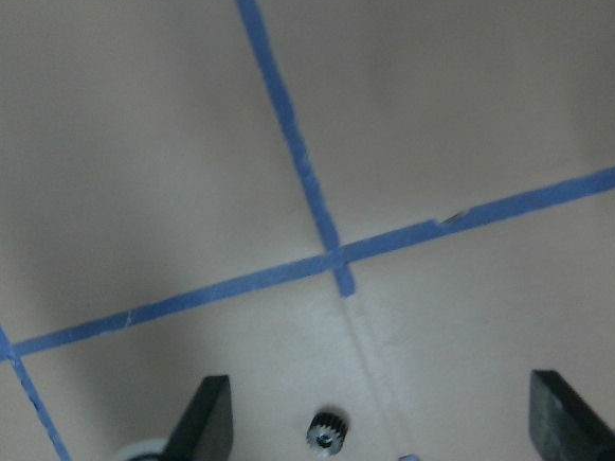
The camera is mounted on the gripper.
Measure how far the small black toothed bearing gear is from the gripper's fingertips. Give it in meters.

Roughly 0.147 m.

